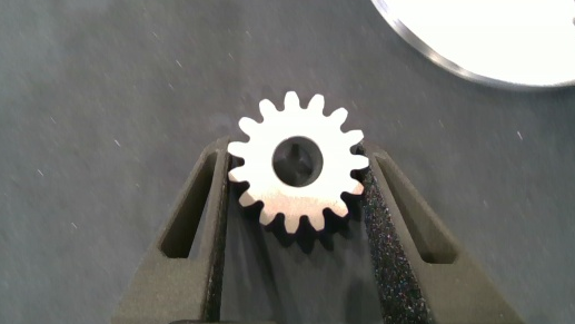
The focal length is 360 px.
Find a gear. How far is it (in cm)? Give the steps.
Pixel: (296, 129)
Edge pixels: (298, 98), (298, 226)
Apparent size = 226 − 98 = 128 px
Actual size ≈ 3.9 cm
Distance = focal length × actual size / apparent size = 360 × 3.9 / 128 = 11.0 cm
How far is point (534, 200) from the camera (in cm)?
13.7
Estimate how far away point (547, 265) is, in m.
0.14
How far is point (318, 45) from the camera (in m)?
0.14
